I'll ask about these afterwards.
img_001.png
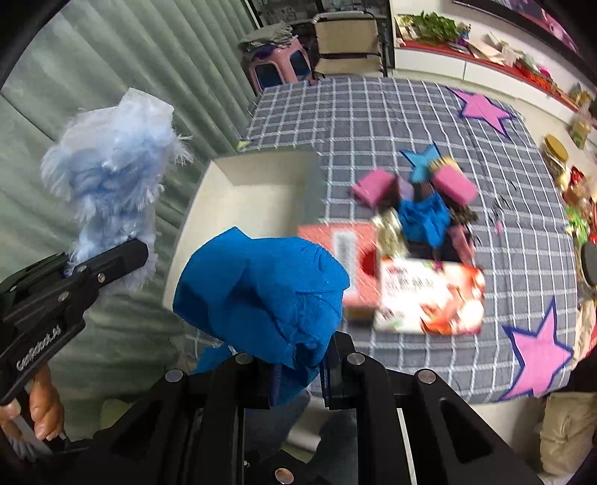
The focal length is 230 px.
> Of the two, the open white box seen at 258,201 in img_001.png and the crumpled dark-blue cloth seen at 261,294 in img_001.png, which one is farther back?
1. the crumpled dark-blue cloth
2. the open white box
2
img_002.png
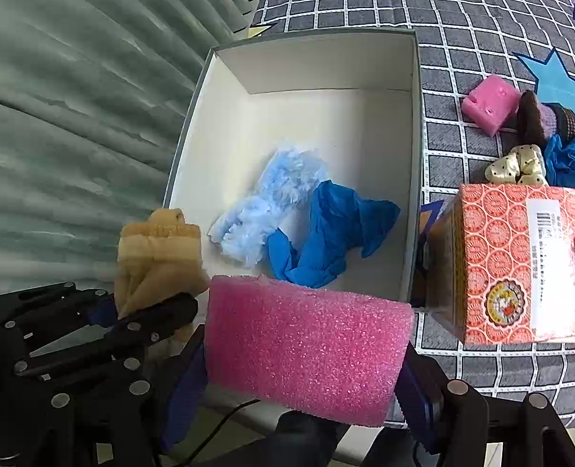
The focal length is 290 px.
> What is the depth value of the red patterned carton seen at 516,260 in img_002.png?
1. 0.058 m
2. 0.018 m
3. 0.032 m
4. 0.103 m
4
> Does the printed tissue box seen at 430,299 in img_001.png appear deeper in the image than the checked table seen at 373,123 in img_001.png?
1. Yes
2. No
2
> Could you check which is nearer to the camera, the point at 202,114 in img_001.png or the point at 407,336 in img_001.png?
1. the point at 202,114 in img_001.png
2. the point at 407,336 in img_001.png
2
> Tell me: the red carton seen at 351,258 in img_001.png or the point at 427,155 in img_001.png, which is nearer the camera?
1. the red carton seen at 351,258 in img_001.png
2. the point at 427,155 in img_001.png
1
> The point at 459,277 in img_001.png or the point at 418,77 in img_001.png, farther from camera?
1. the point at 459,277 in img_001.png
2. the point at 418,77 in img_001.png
2
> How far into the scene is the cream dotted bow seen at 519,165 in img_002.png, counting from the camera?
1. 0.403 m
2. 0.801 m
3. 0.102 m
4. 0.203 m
4
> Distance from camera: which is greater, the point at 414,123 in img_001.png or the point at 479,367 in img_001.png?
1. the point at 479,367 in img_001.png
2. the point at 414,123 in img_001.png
2
